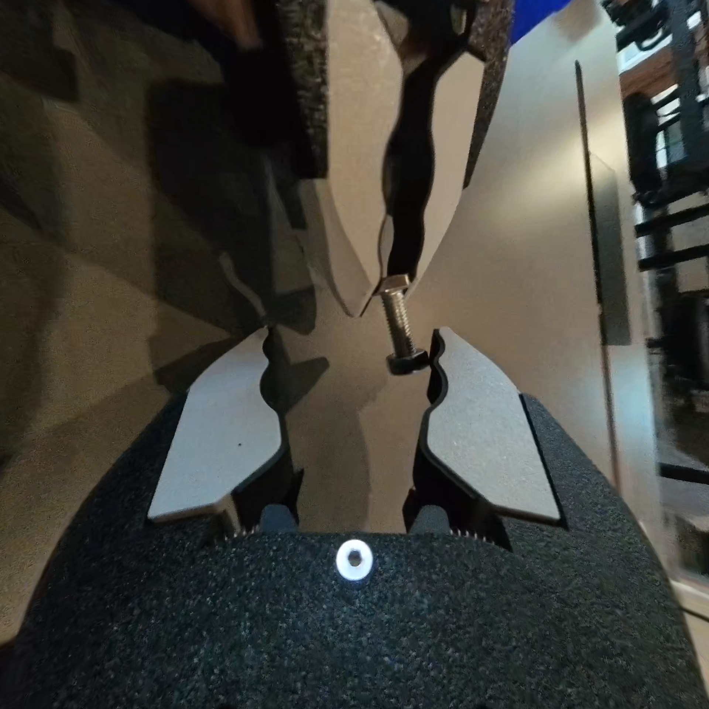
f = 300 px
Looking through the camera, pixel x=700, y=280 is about 2.728 m away.
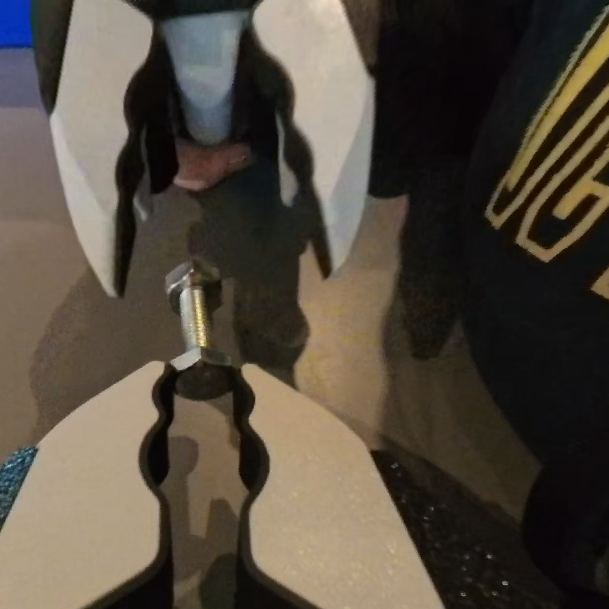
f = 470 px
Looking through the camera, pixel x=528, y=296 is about 0.168 m away.
